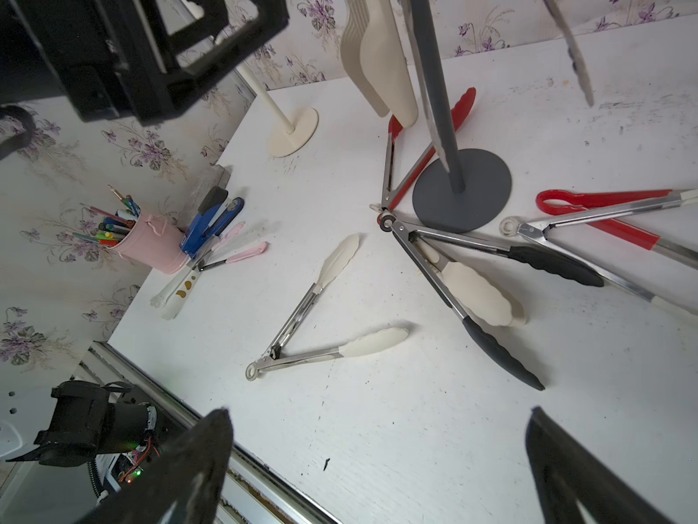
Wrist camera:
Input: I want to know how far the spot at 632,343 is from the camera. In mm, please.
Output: 257 millimeters
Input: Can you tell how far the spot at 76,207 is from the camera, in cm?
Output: 65.2 centimeters
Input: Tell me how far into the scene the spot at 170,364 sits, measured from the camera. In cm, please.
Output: 55.3 centimeters
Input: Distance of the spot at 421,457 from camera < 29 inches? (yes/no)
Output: yes
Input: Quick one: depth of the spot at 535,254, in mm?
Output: 313 millimeters
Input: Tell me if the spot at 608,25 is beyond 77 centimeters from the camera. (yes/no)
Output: no
